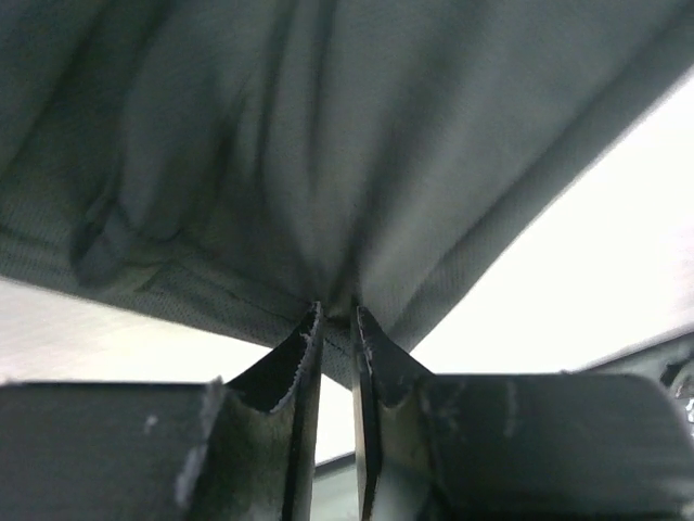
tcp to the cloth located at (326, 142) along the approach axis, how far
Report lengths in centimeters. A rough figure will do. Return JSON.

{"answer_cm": 2}

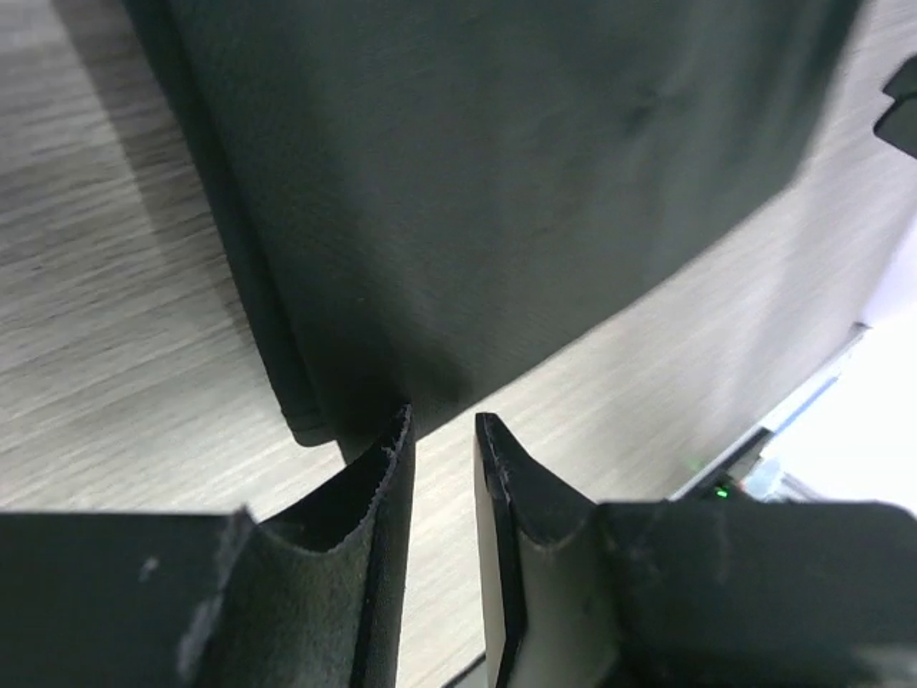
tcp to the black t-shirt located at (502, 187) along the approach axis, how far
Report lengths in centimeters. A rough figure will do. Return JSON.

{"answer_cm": 5}

